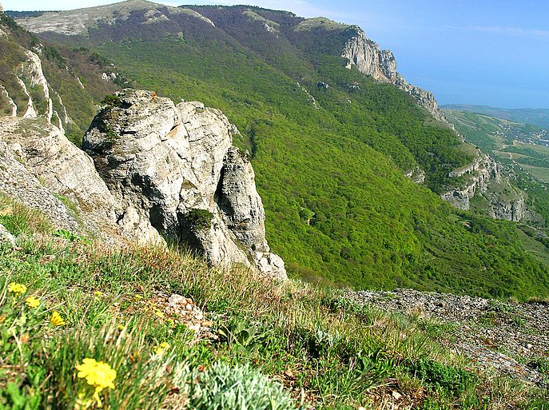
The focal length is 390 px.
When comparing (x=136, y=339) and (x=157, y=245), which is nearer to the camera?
(x=136, y=339)

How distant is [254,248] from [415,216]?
52.0m

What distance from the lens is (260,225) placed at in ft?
99.3

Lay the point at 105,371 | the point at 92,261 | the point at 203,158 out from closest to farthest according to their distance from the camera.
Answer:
the point at 105,371 < the point at 92,261 < the point at 203,158

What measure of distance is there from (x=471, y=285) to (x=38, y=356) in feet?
202

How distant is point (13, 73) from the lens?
183 ft

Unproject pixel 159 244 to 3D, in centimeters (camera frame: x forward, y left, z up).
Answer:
(613, 177, -63)

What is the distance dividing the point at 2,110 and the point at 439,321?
170ft

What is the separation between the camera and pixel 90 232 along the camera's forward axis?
10.7m

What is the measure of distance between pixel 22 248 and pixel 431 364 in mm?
5134

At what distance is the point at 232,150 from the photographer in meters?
29.8

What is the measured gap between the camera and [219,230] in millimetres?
23901

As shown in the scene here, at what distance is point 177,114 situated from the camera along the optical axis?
2546cm

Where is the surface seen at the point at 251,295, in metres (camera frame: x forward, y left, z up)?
(5.20, 0.31, -1.23)

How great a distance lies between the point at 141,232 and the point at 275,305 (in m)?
14.1

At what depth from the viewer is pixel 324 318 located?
5056mm

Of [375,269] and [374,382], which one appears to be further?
[375,269]

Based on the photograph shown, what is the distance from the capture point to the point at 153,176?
2071cm

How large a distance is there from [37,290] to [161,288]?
1695 mm

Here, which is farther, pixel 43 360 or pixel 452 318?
pixel 452 318

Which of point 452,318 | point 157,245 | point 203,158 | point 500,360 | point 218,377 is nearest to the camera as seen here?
point 218,377

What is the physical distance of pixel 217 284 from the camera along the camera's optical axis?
514cm

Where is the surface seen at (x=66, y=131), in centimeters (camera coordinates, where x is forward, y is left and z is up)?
(5734, 2902, 1019)
